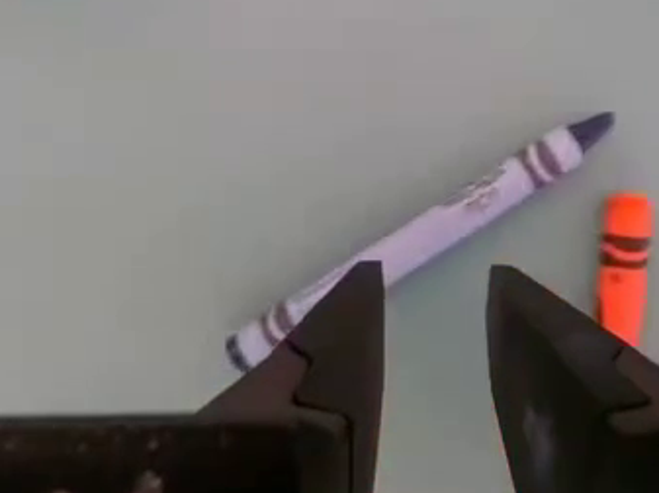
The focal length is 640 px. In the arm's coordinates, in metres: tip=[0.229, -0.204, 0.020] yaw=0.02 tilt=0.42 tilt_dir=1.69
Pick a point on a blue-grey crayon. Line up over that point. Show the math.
Blue-grey crayon: at (413, 239)
Going straight down, the gripper lands at: (430, 278)
Error right in the image: about -0.003 m
Error up in the image: about 0.008 m
Image right, in the arm's axes = (cos(yaw), sin(yaw)) = (cos(0.02), sin(0.02)) = (1.000, 0.020)
Image up, in the arm's axes = (-sin(yaw), cos(yaw)) = (-0.020, 1.000)
Move = error right * image right + error up * image up = -0.003 * (1.000, 0.020) + 0.008 * (-0.020, 1.000) = (-0.003, 0.008) m
Target = tip + move = (0.229, -0.204) + (-0.003, 0.008) = (0.226, -0.196) m
Distance to move = sqrt((-0.003)^2 + 0.008^2) = 0.009 m
Lined up already (within 0.02 m)? 0.009 < 0.02, so yes
